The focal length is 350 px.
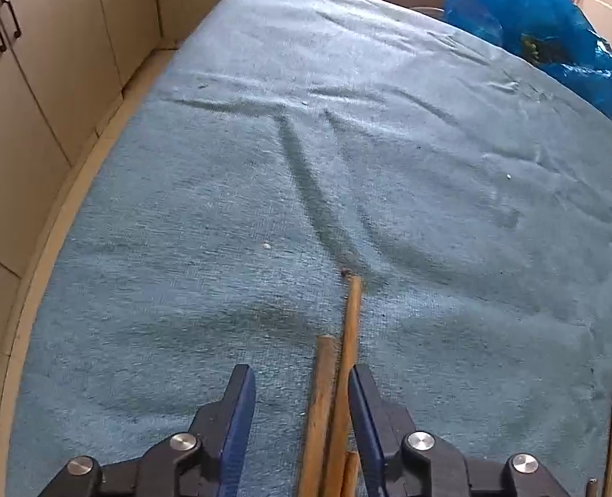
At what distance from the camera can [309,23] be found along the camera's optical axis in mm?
255

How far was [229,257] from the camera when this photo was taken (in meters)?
0.152

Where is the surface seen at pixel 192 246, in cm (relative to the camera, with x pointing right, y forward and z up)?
(-5.1, 15.1, 0.2)

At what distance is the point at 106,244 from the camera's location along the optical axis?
0.144m

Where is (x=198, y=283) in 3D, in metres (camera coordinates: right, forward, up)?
(-0.046, 0.144, -0.014)

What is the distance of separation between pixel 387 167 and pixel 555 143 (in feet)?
0.641

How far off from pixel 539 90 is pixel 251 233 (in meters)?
0.350

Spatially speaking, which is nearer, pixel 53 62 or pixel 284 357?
pixel 284 357

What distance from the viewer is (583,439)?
0.137 metres

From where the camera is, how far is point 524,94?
0.275m

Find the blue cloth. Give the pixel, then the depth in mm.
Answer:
(420, 188), 188 mm

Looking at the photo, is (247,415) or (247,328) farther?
(247,328)

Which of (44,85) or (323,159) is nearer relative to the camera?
(323,159)

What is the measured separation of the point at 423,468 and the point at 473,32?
61.5 centimetres

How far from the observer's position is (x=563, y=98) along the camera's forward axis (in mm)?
300

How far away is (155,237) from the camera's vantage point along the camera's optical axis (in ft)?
0.493

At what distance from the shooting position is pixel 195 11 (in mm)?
1148

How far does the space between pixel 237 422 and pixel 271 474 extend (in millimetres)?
51
